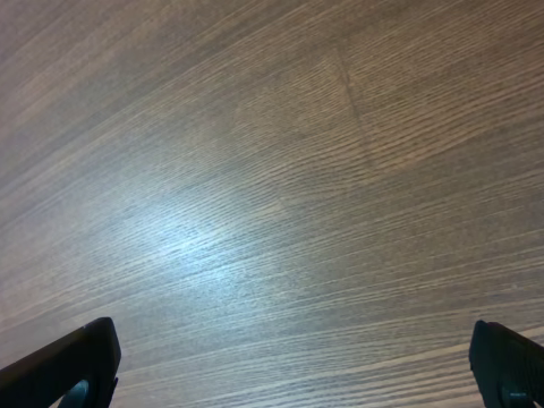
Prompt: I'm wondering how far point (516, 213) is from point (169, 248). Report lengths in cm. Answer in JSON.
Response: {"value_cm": 26.6}

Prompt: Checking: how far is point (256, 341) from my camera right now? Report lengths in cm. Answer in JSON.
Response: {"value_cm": 28.8}

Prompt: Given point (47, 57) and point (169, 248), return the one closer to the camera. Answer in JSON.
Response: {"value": "point (169, 248)"}

